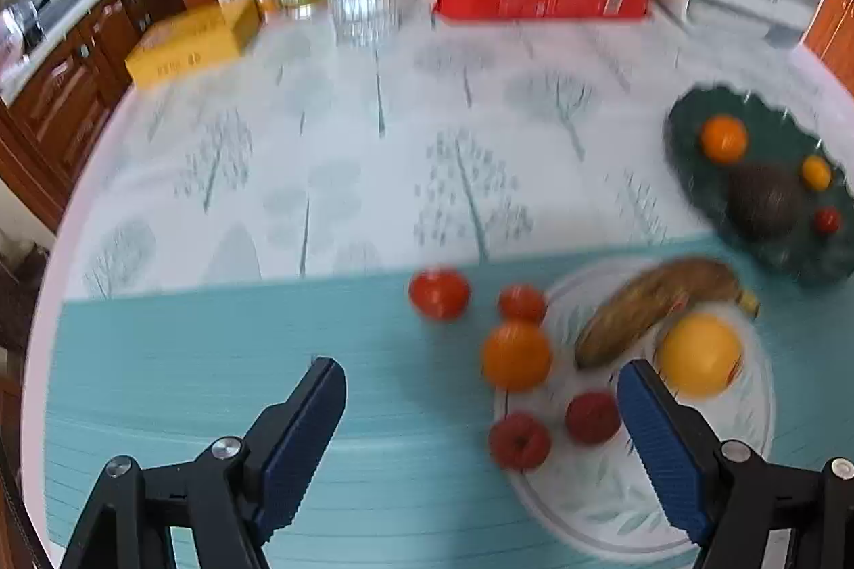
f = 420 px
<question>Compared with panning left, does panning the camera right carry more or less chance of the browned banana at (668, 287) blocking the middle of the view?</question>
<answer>More</answer>
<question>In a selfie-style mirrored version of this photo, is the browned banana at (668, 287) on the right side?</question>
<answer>No</answer>
